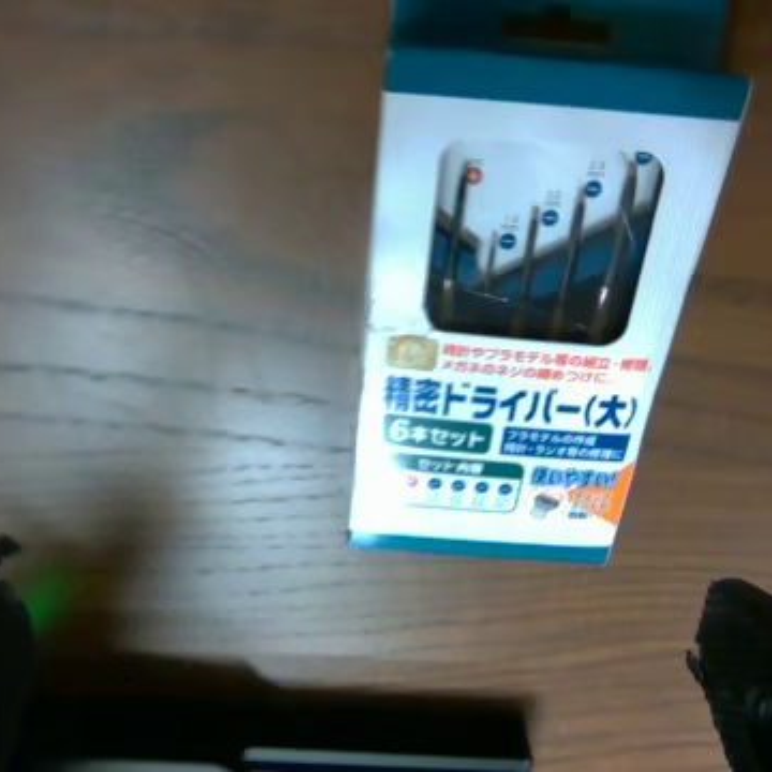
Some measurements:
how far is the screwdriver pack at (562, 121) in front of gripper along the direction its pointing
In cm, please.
8.4 cm
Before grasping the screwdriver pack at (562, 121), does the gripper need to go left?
no
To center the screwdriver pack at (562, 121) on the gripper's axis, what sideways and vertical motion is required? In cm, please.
right: 4.2 cm and up: 6.1 cm
